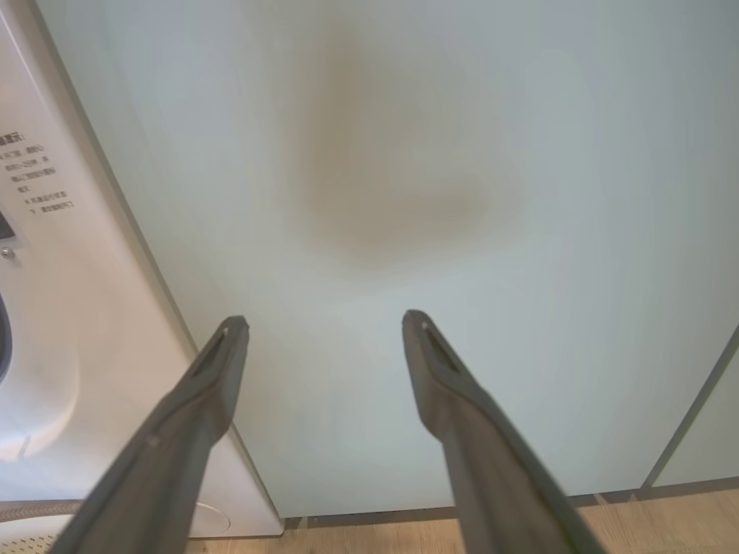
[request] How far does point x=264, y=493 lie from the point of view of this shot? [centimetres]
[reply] approximately 40.8cm
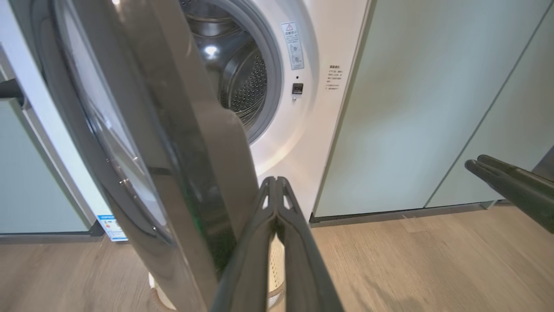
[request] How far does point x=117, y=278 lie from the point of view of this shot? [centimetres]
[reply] approximately 57.4cm
